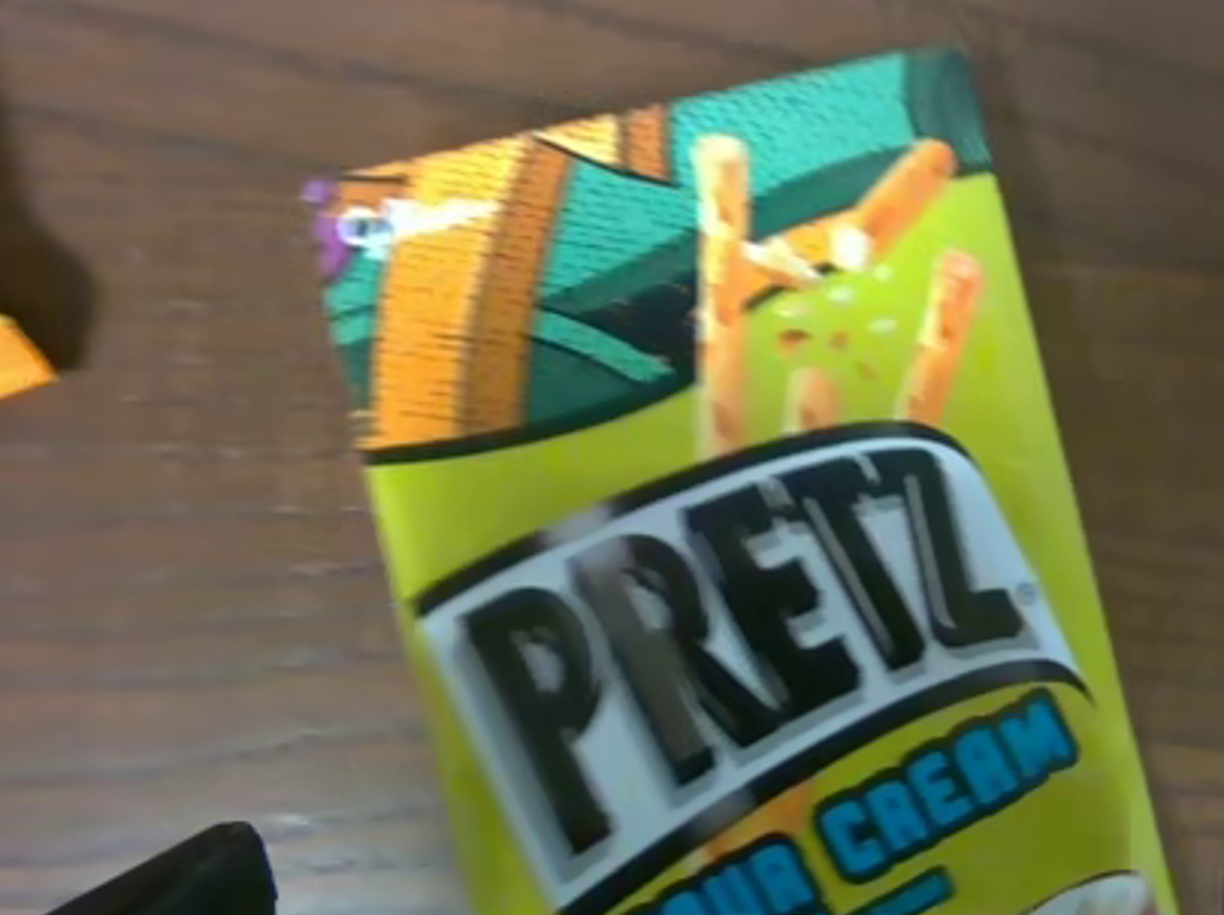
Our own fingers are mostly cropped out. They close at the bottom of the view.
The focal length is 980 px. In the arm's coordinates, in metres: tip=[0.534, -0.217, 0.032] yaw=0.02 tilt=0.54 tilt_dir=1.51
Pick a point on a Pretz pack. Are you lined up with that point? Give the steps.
Pretz pack: pixel (744, 605)
Going straight down, the gripper lands at: (729, 883)
Offset right in the image ≈ 0.002 m
Offset up in the image ≈ 0.029 m
Image right, in the arm's axes = (cos(yaw), sin(yaw)) = (cos(0.02), sin(0.02)) = (1.000, 0.020)
Image up, in the arm's axes = (-sin(yaw), cos(yaw)) = (-0.020, 1.000)
Move = offset right · image right + offset up · image up = 0.002 · (1.000, 0.020) + 0.029 · (-0.020, 1.000) = (0.001, 0.029) m
Goal = tip + move = (0.534, -0.217) + (0.001, 0.029) = (0.535, -0.188) m
Length of the move = √(0.001² + 0.029²) = 0.029 m
Lined up (within 0.02 m)? 0.029 ≥ 0.02, so no
